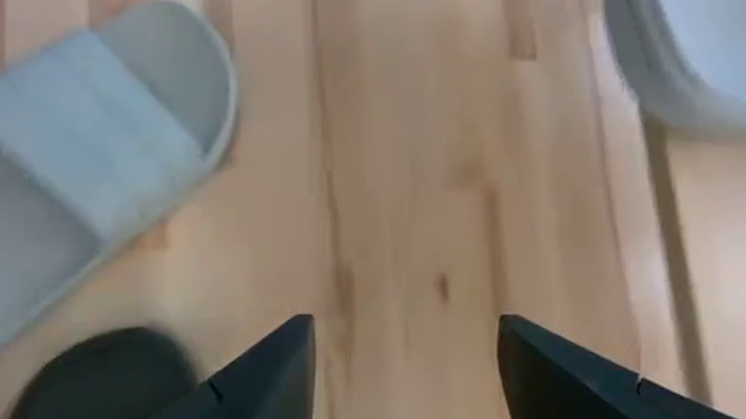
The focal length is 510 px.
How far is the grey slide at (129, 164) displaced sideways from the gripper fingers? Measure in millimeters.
148 millimeters left, more or less.
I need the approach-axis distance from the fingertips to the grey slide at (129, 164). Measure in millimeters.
186 millimeters.
